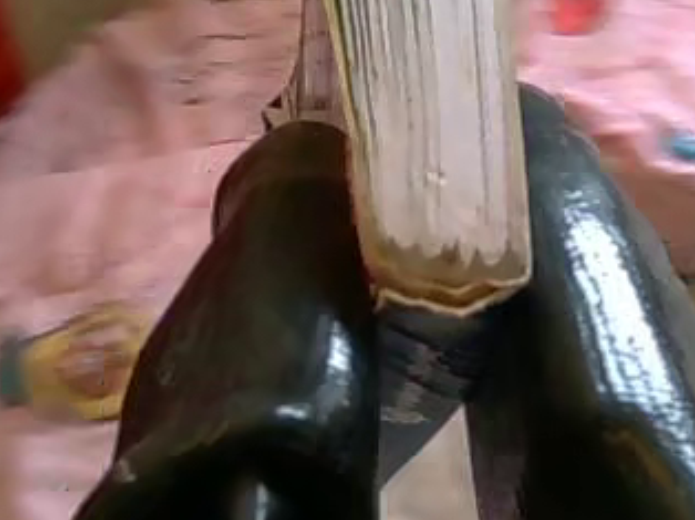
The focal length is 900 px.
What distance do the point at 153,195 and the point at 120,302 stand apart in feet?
0.259

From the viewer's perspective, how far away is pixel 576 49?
2.149 ft

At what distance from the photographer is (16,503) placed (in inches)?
17.51

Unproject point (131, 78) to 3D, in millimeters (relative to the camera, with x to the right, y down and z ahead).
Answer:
(-181, -151, 743)

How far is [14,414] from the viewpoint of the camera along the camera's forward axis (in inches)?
18.65

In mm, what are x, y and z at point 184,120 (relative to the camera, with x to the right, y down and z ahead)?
(-125, -106, 678)

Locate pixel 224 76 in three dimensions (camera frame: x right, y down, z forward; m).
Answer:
(-0.100, -0.148, 0.719)

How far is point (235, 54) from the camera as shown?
740mm

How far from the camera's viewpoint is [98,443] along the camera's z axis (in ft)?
1.508

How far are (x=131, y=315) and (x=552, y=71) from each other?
0.350m

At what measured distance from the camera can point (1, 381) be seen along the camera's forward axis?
48.6cm

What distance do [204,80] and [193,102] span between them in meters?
0.032

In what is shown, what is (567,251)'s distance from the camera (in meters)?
0.064

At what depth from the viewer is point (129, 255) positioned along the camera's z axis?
0.521 metres

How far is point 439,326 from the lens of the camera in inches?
2.55

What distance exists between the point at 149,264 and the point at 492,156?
1.537ft
